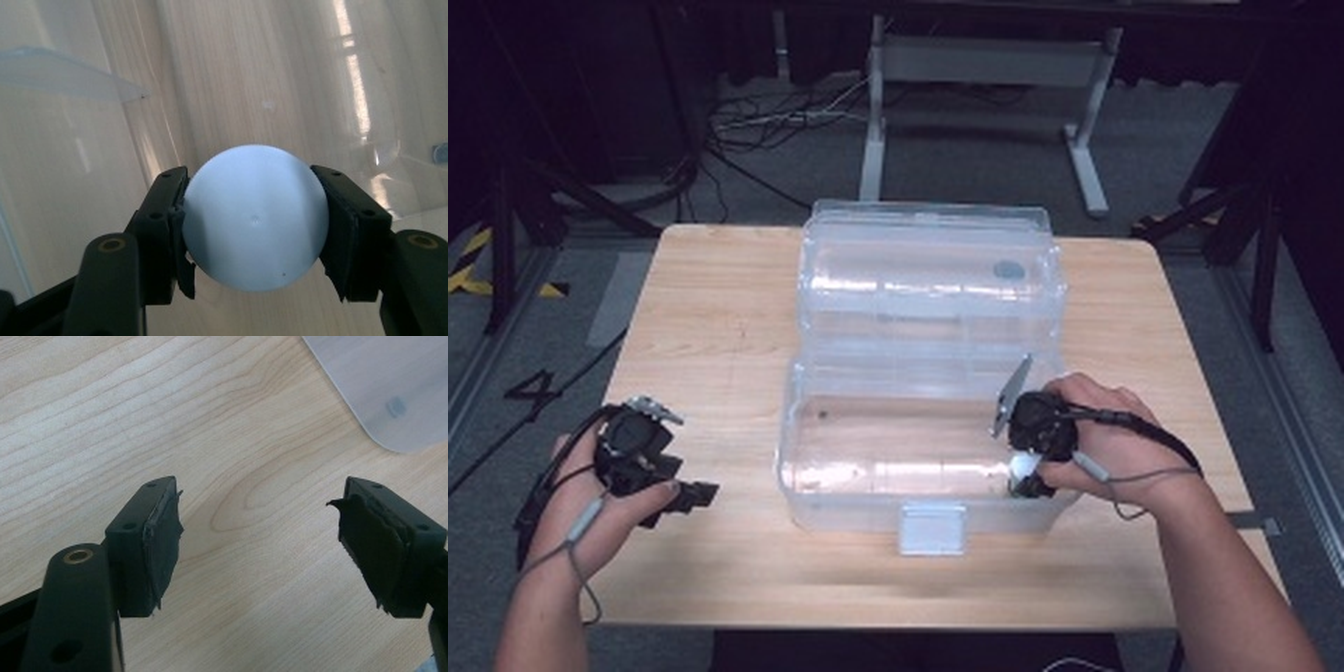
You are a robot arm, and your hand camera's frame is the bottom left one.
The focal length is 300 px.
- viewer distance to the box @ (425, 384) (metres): 0.18
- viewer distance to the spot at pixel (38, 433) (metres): 0.16
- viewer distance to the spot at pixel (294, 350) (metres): 0.18
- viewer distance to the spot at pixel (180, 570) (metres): 0.16
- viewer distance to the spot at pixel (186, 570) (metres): 0.16
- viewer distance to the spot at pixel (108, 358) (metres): 0.17
